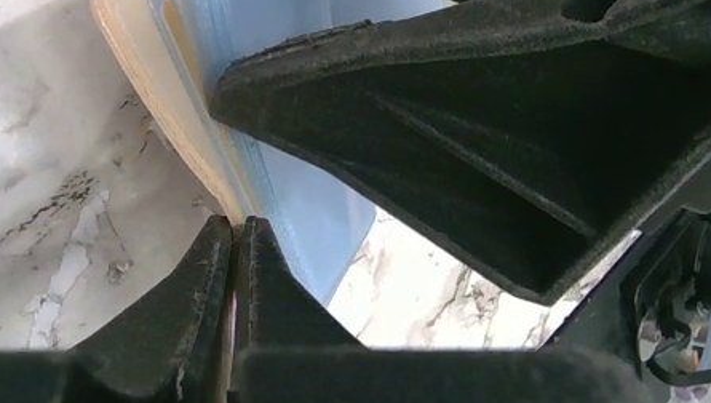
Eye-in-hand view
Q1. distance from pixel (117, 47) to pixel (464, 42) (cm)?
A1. ~6.7 centimetres

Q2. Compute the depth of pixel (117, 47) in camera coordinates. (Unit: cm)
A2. ~13.1 centimetres

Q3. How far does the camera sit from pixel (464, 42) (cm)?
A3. ~11.5 centimetres

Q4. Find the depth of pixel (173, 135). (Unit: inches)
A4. ~5.5 inches

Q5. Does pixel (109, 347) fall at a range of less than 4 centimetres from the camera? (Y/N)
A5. N

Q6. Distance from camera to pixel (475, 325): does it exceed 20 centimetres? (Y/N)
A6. Y

